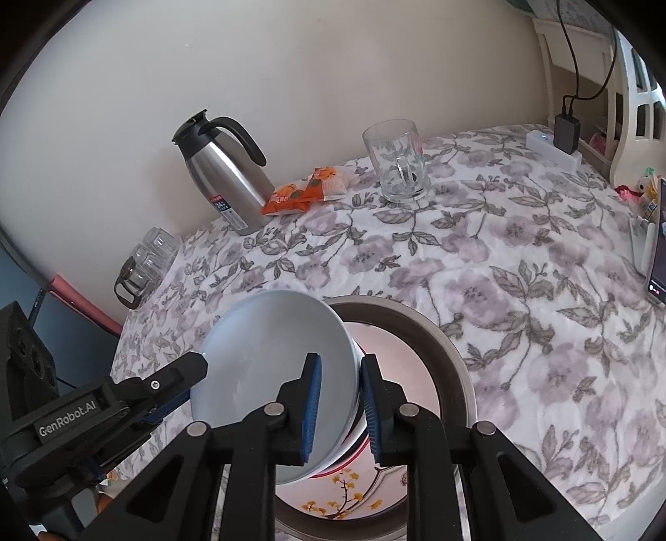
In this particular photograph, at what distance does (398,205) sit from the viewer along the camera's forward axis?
1.213ft

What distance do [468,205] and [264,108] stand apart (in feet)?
1.476

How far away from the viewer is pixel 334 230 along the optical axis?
1.320 feet

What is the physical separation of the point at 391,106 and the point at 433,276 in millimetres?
401

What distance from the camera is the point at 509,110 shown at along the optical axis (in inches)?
14.79

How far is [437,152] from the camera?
0.413 meters

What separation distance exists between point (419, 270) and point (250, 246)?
337mm

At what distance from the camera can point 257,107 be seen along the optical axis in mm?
423

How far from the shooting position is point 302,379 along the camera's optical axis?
3.85 inches

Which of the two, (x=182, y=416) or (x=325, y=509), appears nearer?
(x=325, y=509)

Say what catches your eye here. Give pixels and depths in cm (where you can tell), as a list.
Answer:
- glass mug (396, 162)
- flowered cloth (520, 291): 23.1 cm
- steel thermos jug (225, 171): 40.5 cm

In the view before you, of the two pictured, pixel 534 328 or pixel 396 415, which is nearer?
pixel 396 415

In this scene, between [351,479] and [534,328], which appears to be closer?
[351,479]

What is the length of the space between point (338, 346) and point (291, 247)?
318 millimetres

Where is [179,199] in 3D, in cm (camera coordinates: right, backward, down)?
(-45.6, -59.7, -27.2)

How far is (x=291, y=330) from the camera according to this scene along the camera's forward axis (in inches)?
6.11

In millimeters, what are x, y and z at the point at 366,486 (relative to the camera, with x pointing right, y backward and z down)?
(24, -169, 161)

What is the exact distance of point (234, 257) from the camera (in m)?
0.492
